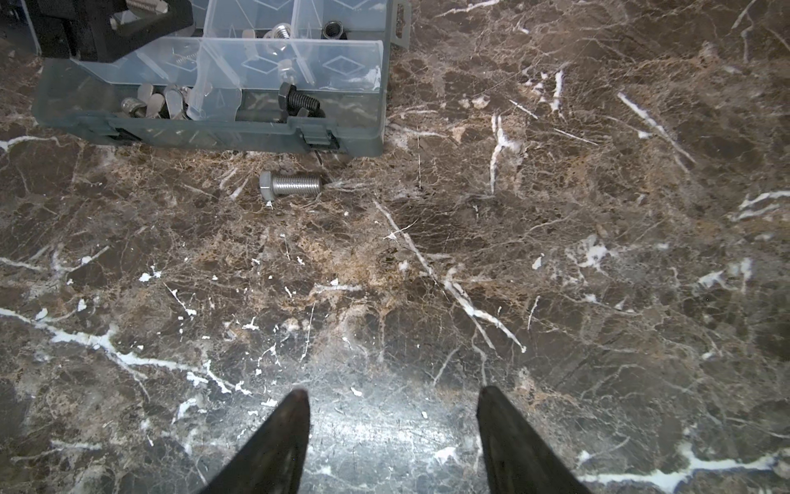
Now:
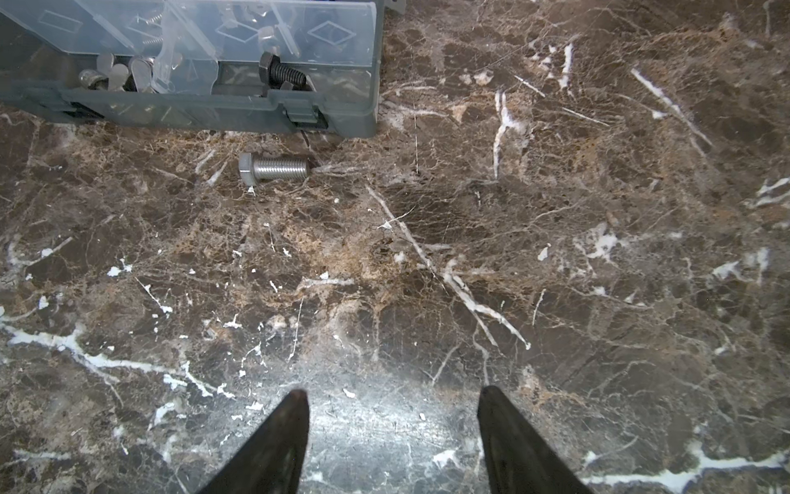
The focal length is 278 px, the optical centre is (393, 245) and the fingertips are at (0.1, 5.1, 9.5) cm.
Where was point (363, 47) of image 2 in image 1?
[371, 78]
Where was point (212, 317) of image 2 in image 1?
[232, 319]
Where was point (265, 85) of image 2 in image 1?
[284, 111]
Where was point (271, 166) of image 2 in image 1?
[288, 183]
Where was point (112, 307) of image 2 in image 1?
[142, 309]
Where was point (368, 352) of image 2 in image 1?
[374, 353]
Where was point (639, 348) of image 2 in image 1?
[629, 352]
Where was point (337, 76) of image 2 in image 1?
[348, 101]
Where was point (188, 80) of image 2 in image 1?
[216, 107]
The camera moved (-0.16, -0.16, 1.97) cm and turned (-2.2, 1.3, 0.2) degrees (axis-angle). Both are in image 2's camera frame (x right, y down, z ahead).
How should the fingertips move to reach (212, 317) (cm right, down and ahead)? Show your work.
Same point in image 1: (232, 319)
Lens distortion: small
Without the rotation = (232, 319) rotated by (2.2, -1.3, -0.2) degrees = (225, 309)
Disparity in x = 225 - 212 = 13 px
Pixels from centre = 225 - 393 = -168 px
Depth = (focal length * move right - pixels from centre * move ahead) / disparity = (278 * (-0.16) - (-168) * 1.97) / 13 = (-44.48 - (-330.96)) / 13 = 286.48 / 13 = 22.0 cm
Right of the camera ~ -14.4 cm
Down from the camera ~ 5.3 cm
Offset = (right, down, depth) - fingertips = (-14.4, 5.3, 22.0) - (0.1, 5.1, 9.5) = (-14.5, 0.2, 12.5) cm
If I closed now, would that point be between the fingertips? no
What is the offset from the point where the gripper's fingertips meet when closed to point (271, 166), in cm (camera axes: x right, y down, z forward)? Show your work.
Same point in image 1: (288, 183)
Lens distortion: small
Without the rotation = (288, 183) rotated by (2.2, -1.3, -0.2) degrees = (279, 171)
Disparity in x = 279 - 271 = 8 px, too small to triangulate
Depth by eye ~ 21.8 cm
Right of the camera ~ -9.6 cm
Down from the camera ~ -5.7 cm
Offset = (right, down, depth) - fingertips = (-9.6, -5.7, 21.8) - (0.1, 5.1, 9.5) = (-9.7, -10.8, 12.3) cm
If I closed now, would that point be between the fingertips? no
